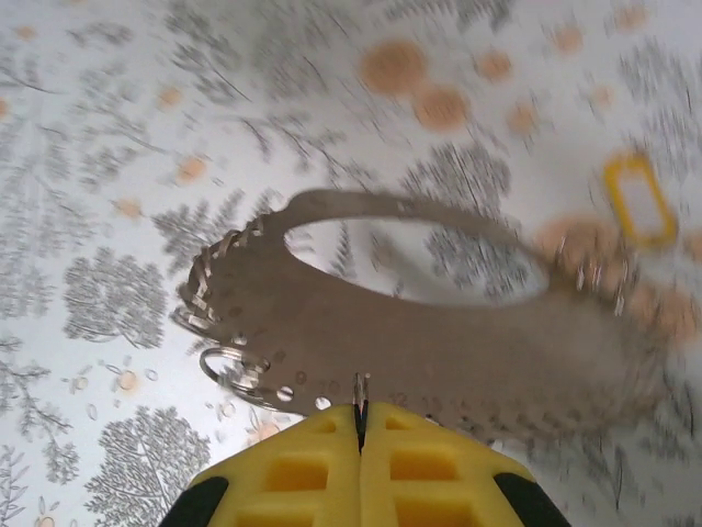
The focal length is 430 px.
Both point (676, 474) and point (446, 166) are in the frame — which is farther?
point (446, 166)

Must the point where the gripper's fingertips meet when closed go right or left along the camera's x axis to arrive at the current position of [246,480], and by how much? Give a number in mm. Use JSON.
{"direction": "left", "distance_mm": 17}

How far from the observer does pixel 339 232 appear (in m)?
0.222

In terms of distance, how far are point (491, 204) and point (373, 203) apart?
0.060 metres

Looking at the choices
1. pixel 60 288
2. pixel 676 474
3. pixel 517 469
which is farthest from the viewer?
pixel 60 288

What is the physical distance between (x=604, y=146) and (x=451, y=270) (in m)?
0.101

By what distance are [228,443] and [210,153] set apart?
160mm

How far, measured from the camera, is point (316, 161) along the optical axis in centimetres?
23.7

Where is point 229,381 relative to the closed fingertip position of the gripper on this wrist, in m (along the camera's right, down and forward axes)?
(-0.061, 0.022, 0.113)

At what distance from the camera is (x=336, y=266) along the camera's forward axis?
0.216 metres

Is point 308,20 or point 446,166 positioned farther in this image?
point 308,20

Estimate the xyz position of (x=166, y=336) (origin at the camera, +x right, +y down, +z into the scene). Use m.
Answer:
(-0.097, 0.038, 0.219)

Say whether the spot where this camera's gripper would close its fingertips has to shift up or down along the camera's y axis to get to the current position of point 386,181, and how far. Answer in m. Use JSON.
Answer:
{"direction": "up", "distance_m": 0.079}

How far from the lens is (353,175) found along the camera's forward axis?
0.757 ft

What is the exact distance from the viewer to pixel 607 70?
22.6 cm

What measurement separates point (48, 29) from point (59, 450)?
29.3 cm

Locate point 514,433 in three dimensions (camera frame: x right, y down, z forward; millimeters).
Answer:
(65, 69, 172)

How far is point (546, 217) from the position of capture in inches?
8.13

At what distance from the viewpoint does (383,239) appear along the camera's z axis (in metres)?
0.217

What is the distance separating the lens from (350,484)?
0.202 ft

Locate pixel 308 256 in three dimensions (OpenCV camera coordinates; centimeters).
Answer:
(-2.3, -0.3, 22.0)

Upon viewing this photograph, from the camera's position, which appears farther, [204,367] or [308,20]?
[308,20]

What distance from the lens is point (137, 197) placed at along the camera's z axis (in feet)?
0.818

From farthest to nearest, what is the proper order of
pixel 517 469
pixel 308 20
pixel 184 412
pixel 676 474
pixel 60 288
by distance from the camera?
1. pixel 308 20
2. pixel 60 288
3. pixel 184 412
4. pixel 676 474
5. pixel 517 469

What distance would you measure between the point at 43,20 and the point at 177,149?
17.7 cm

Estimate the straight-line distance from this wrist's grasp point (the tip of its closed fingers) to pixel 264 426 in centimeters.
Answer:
11.9

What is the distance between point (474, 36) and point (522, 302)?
0.519 ft
